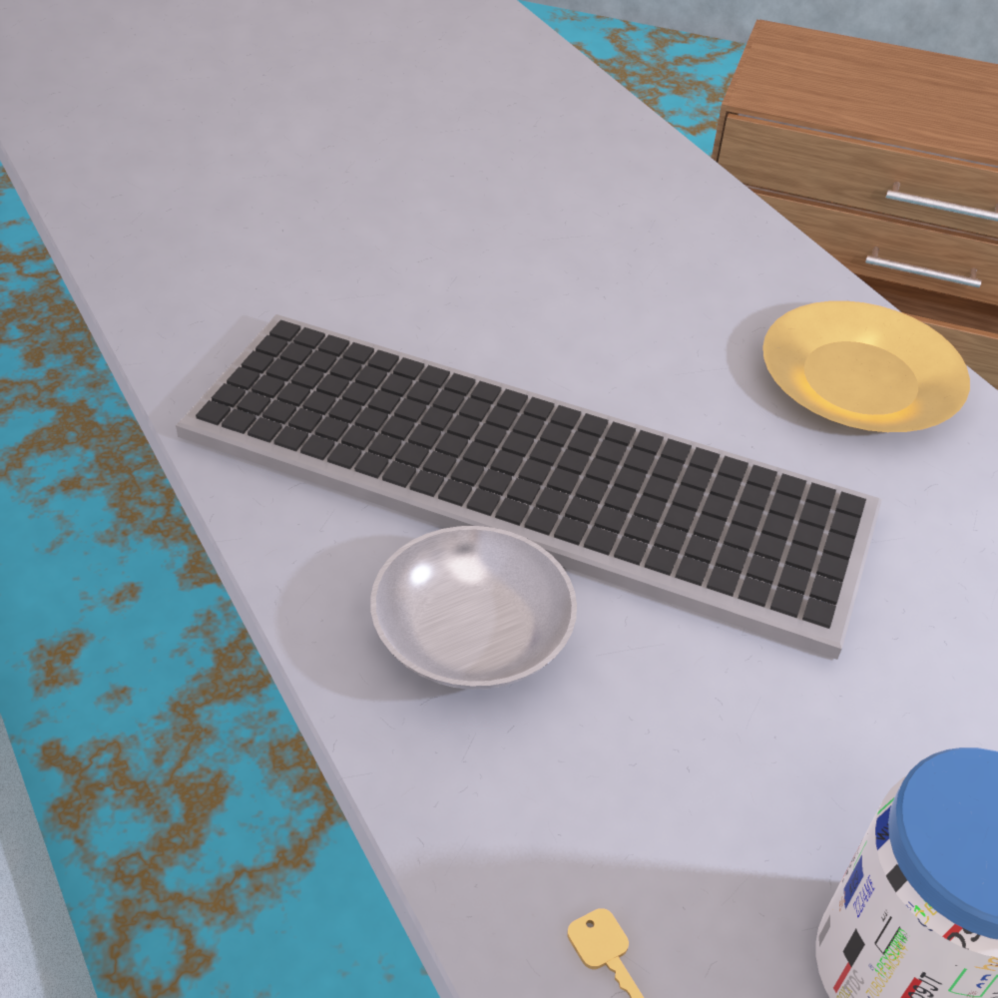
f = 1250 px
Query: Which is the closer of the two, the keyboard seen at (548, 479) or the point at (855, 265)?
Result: the keyboard seen at (548, 479)
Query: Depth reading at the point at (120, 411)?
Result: around 195.2 cm
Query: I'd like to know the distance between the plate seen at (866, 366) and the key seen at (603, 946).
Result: around 48.5 cm
